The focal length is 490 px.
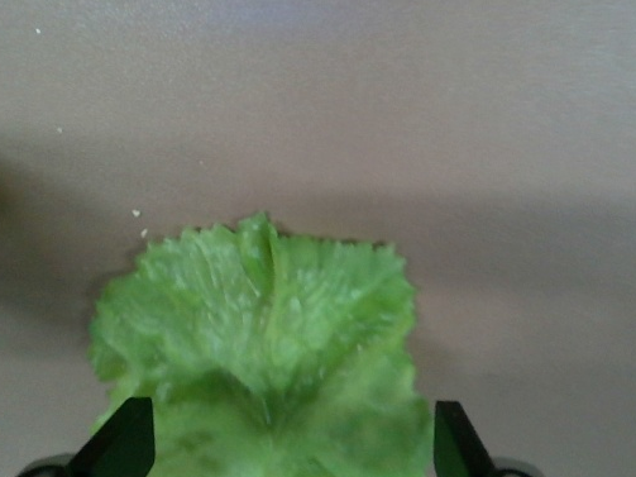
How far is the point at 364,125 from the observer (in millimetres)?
158

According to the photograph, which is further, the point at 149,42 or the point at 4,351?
the point at 4,351

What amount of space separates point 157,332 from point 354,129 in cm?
9.3

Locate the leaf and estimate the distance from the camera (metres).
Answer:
[266,371], 0.163 metres

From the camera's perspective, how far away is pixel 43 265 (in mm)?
172

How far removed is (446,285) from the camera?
172 millimetres

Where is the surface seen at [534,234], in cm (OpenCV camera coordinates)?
(7.5, -0.1, 16.7)

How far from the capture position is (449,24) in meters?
0.150

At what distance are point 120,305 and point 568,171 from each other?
0.513 feet

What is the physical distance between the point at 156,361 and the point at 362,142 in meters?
0.099

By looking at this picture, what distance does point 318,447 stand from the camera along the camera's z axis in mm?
167

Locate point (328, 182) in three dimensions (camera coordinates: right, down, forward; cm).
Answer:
(0.3, -1.9, 16.4)

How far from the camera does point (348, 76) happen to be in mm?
155

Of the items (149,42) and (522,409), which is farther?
(522,409)

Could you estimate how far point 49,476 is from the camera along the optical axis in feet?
0.355

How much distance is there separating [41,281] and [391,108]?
13.5 cm

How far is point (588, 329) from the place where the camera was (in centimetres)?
17.6

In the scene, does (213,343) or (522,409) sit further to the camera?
(522,409)
